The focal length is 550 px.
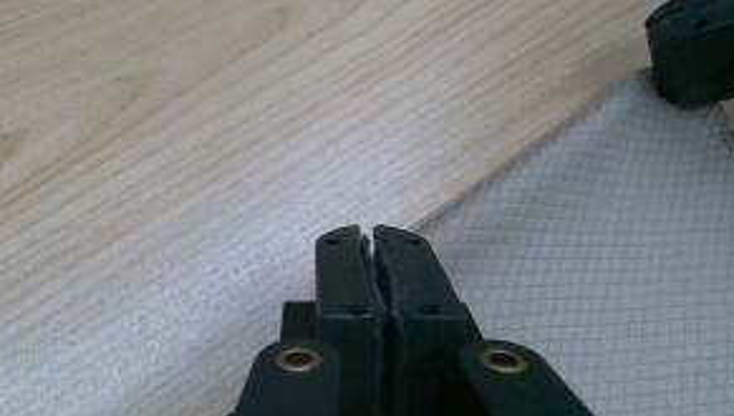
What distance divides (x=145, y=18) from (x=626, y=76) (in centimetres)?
14.4

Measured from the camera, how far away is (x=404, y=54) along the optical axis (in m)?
0.17

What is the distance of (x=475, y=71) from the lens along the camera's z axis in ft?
0.55

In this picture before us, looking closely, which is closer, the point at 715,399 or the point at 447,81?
the point at 715,399

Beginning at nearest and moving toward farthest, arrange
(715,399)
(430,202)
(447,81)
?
(715,399) → (430,202) → (447,81)

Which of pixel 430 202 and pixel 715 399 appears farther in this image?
pixel 430 202

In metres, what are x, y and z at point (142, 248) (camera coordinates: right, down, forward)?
(-0.051, 0.009, 0.118)

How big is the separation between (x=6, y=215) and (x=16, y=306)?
0.02 meters

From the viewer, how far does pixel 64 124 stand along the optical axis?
0.430 feet

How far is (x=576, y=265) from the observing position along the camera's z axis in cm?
12.5

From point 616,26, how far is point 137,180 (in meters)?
0.16

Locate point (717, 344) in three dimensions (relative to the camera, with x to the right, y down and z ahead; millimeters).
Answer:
(79, 31, 130)

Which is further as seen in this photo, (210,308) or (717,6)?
(717,6)

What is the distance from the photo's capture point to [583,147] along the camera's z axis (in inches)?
5.94

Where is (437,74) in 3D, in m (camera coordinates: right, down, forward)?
(0.020, -0.038, 0.163)

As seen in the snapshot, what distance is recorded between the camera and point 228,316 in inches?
4.50

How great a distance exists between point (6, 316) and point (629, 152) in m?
0.16

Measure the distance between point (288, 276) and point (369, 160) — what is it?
3.9 centimetres

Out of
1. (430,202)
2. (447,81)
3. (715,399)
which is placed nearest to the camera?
(715,399)

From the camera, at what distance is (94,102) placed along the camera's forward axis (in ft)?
0.45

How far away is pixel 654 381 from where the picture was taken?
0.11 meters

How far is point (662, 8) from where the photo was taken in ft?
0.49

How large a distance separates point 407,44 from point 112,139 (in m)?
0.09
